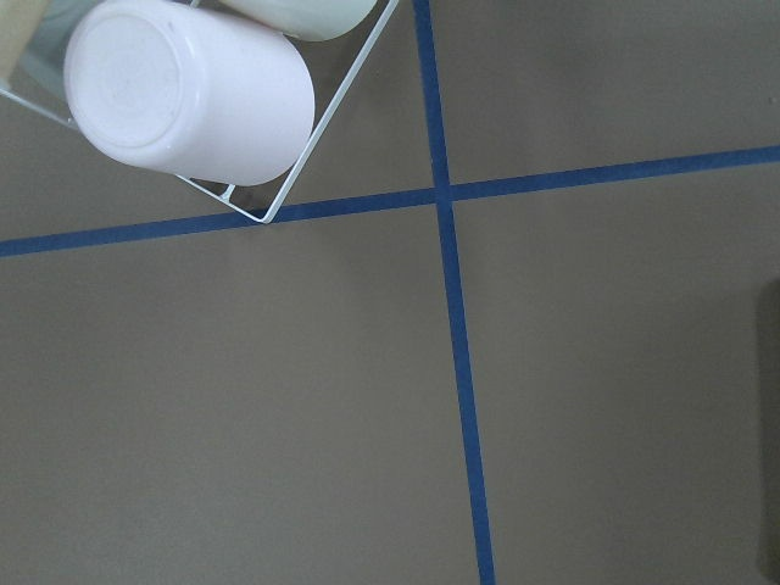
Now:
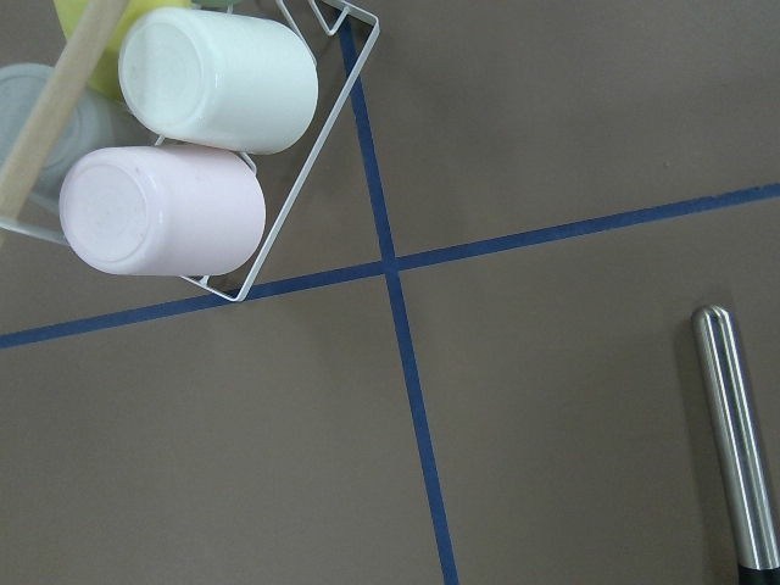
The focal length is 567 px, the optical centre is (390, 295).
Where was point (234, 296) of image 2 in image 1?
[260, 217]
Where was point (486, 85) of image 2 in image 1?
out of view
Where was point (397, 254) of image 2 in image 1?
[452, 181]
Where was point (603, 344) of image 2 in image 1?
[679, 302]
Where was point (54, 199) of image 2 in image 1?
[57, 65]
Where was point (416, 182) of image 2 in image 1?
[481, 97]
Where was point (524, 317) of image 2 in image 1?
[592, 265]
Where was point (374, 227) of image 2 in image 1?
[428, 148]
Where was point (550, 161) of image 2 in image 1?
[639, 85]
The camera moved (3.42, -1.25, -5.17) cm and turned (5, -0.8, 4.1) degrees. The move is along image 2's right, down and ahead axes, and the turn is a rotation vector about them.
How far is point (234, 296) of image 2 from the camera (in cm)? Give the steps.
Same point in image 1: (260, 217)
Lens distortion: small
With the camera's turn undone = (260, 217) rotated by (-5, 0.8, -4.1) degrees = (266, 276)
Parallax in x = 266 - 234 = 32 px
Pixels from centre = 266 - 390 = -124 px
Depth = (focal length * move right - pixels from centre * move ahead) / parallax = (567 * 3.42 - (-124) * (-5.17)) / 32 = (1939.14 - 641.08) / 32 = 1298.06 / 32 = 40.6 cm
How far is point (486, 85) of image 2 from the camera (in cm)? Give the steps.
Same point in image 1: out of view, so can't triangulate
Depth ~ 40.9 cm
